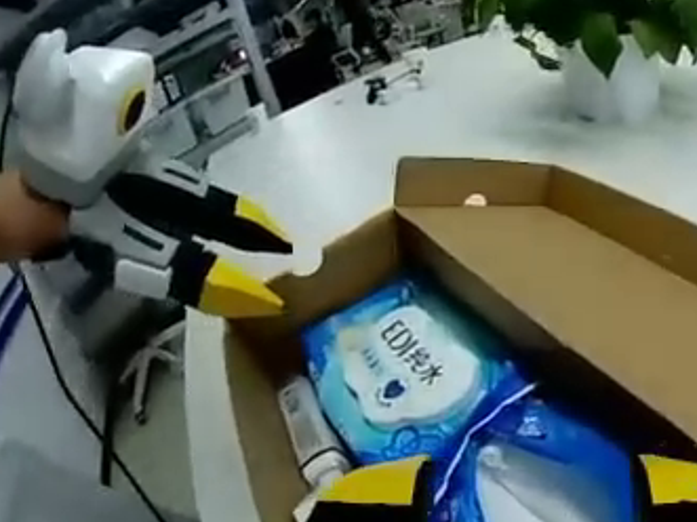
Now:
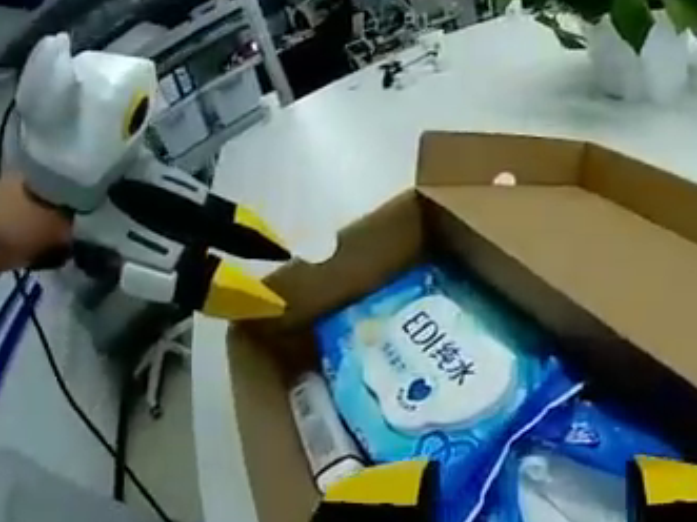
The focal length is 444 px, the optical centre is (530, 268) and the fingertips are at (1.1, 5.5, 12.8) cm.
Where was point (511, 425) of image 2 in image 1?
[472, 419]
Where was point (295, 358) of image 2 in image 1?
[284, 363]
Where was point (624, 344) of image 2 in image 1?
[570, 353]
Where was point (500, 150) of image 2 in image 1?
[471, 173]
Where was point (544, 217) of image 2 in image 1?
[510, 237]
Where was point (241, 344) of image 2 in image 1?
[235, 345]
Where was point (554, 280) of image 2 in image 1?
[513, 297]
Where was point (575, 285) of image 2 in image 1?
[532, 300]
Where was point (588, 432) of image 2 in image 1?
[538, 426]
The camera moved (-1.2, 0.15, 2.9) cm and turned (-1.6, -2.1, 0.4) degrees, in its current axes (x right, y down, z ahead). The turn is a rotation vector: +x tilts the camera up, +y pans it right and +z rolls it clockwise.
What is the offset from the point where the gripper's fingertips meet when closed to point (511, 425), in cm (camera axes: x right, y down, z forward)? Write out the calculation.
In image 1: (472, 419)
Lens distortion: too large to triangulate
Depth ≈ 18.2 cm
Right of the camera ≈ -0.8 cm
Down from the camera ≈ 6.7 cm
From the fingertips = (right, down, depth) - fingertips = (-0.8, 6.7, 18.2) - (1.1, 5.5, 12.8) = (-1.9, 1.2, 5.4) cm
Between the fingers? no
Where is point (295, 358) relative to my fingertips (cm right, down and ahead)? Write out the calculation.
In image 1: (284, 363)
Lens distortion: too large to triangulate
Depth ≈ 27.1 cm
Right of the camera ≈ -16.1 cm
Down from the camera ≈ 6.3 cm
From the fingertips = (right, down, depth) - fingertips = (-16.1, 6.3, 27.1) - (1.1, 5.5, 12.8) = (-17.2, 0.8, 14.3) cm
Between the fingers? no
